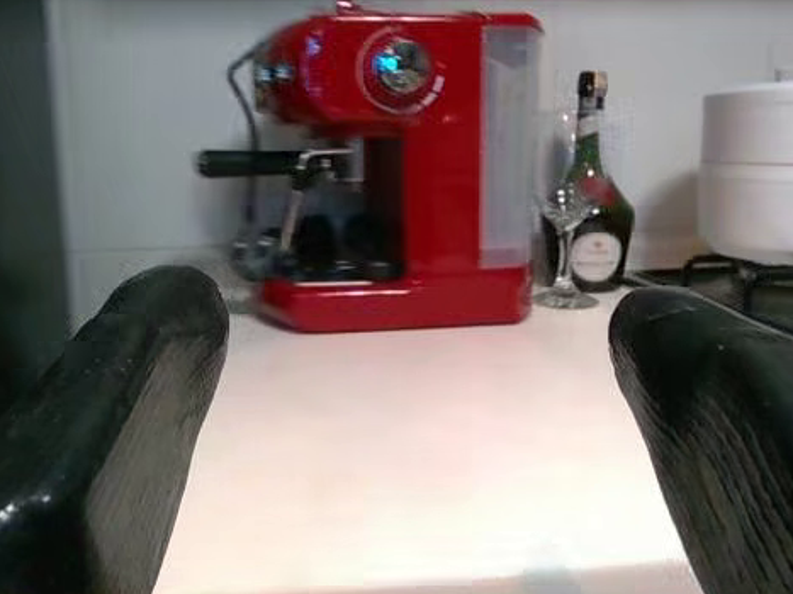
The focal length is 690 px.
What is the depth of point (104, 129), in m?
0.790
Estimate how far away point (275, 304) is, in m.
0.623
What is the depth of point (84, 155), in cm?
78.7
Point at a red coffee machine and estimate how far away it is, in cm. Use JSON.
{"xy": [415, 106], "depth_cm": 59.1}
